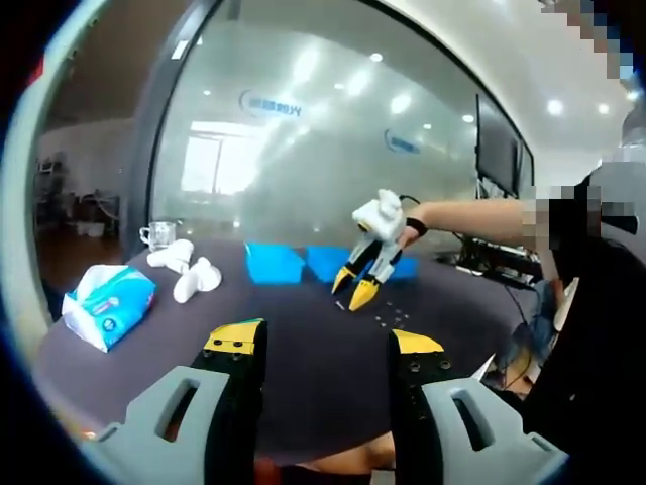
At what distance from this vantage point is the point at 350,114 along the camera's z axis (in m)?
0.806

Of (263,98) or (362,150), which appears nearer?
(263,98)

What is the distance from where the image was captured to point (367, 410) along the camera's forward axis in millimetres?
157

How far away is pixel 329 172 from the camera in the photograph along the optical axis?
32.34 inches

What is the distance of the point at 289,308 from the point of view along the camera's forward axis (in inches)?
14.30

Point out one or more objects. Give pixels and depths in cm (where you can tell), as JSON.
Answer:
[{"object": "dark table", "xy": [303, 375], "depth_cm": 20.4}, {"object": "tissue pack", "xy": [108, 303]}, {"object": "glass cup", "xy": [158, 234]}]

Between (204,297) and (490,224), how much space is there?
0.516 meters

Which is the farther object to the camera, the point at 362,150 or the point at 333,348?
the point at 362,150

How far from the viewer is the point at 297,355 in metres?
0.240

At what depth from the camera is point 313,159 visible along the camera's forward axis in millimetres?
785

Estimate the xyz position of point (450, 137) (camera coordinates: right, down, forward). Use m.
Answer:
(0.764, -0.611, 1.089)

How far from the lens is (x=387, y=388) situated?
0.189 meters

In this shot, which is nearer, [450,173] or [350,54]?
[350,54]

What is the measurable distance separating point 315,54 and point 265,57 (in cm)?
21.8

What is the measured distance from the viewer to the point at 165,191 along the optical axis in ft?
1.902

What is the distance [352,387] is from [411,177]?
1.007 meters

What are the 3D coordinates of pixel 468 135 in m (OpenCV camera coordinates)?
(1.003, -0.712, 1.176)

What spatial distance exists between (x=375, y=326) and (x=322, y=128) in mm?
731
